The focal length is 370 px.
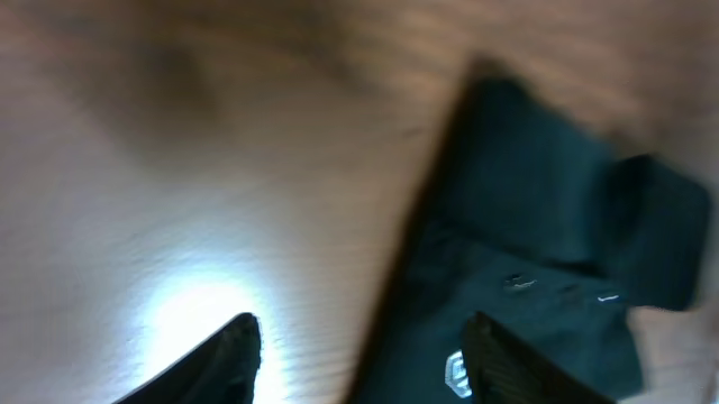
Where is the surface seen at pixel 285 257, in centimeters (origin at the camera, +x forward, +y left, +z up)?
(18.0, 3.8, -2.7)

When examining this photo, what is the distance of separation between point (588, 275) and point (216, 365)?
0.804ft

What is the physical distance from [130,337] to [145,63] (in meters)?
0.12

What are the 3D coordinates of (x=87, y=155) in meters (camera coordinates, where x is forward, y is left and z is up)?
(0.139, 0.106, 0.018)

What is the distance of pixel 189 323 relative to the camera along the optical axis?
167 mm

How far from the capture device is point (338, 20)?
0.17m

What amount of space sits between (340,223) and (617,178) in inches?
7.62

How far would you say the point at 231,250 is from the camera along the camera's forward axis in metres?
0.17

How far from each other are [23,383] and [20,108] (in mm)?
108

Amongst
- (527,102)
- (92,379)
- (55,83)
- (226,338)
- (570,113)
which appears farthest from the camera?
(570,113)

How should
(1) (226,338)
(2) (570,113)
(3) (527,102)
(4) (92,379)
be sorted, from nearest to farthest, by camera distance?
(1) (226,338)
(4) (92,379)
(3) (527,102)
(2) (570,113)

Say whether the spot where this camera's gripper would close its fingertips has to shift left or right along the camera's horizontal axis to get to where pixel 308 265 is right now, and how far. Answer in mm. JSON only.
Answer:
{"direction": "left", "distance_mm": 26}

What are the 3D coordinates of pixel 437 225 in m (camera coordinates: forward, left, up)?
(0.203, -0.042, -0.013)

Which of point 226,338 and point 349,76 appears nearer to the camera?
point 226,338

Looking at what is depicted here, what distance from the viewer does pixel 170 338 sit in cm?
16.5

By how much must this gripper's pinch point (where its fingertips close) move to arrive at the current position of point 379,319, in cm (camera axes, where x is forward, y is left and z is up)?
(11.5, -1.1, -3.4)

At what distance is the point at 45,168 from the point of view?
5.28 inches

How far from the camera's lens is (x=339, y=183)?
0.601ft

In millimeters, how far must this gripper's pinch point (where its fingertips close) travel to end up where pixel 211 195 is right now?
99

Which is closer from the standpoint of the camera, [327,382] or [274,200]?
[274,200]

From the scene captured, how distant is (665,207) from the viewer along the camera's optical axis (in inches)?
9.49

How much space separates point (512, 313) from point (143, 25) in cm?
23.9

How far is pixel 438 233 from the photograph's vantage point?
203 millimetres

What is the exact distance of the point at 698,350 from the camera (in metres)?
0.39

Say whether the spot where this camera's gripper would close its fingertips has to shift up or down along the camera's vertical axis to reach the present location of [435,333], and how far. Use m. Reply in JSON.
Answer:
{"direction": "down", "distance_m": 0.042}

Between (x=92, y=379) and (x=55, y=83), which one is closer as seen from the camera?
(x=55, y=83)

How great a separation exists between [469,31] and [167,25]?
14.6cm
